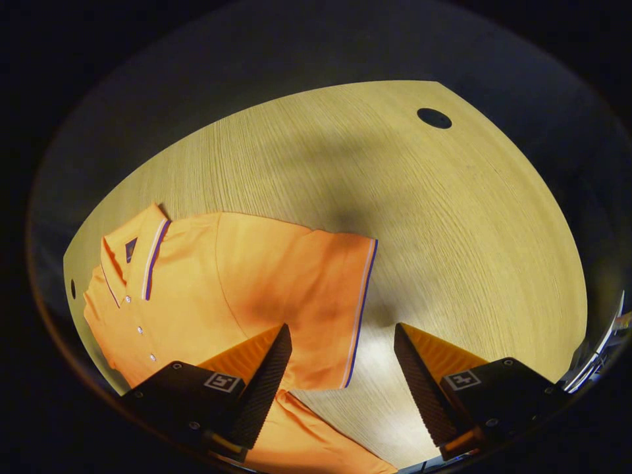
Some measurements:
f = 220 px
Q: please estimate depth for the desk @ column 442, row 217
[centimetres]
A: Approximately 18.5 centimetres.
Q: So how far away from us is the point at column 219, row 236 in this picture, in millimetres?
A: Approximately 202 millimetres.
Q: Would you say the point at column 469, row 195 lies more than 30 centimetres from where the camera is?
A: No.
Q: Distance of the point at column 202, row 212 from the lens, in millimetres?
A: Approximately 215 millimetres.
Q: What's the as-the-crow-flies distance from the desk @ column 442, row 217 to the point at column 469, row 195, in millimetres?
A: Approximately 55 millimetres.
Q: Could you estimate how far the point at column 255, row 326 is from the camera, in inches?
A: Approximately 6.7 inches.
